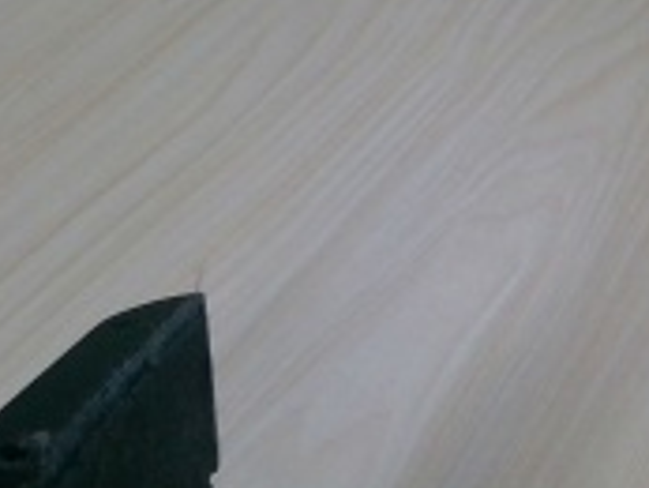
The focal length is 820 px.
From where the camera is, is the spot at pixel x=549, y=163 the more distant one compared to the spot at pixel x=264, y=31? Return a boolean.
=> false
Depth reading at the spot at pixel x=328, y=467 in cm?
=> 24.1 centimetres, roughly.
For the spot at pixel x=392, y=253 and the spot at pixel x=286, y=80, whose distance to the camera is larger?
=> The spot at pixel x=286, y=80.
